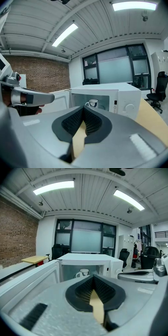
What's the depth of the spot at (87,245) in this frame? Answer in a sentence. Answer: The spot at (87,245) sits about 2.68 m away.
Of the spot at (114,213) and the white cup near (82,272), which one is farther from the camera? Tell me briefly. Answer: Farther: the spot at (114,213)
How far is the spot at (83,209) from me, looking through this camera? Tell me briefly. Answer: Looks like 1.96 m.
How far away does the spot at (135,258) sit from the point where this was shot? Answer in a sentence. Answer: Its depth is about 2.25 m.
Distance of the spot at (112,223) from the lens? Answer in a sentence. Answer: It's about 2.41 m away.
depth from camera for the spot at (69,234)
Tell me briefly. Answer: About 2.62 m from the camera.
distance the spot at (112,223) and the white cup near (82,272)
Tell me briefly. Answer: 3.22 m or so.
